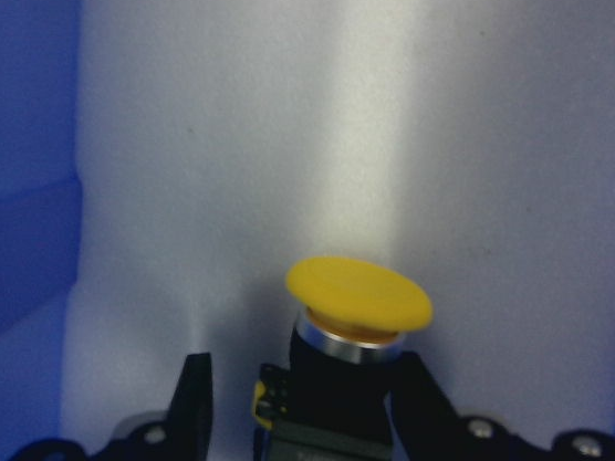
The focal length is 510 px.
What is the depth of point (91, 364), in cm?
17.9
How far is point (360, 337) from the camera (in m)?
0.136
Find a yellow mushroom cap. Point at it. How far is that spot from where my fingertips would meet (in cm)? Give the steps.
Where the fingertips would meet: at (301, 380), depth ≈ 16.0 cm
Yellow mushroom cap: at (357, 294), depth ≈ 14.6 cm
Ahead = object depth − fingertip depth = 14.6 − 16.0 = -1.4 cm
Right of the fingertips ≈ 1.5 cm
Down from the fingertips ≈ -3.0 cm
Straight-line distance = √(ahead² + right² + down²) = √((-1.4)² + 1.5² + (-3.0)²) = 3.6 cm
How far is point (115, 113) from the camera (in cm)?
16.4
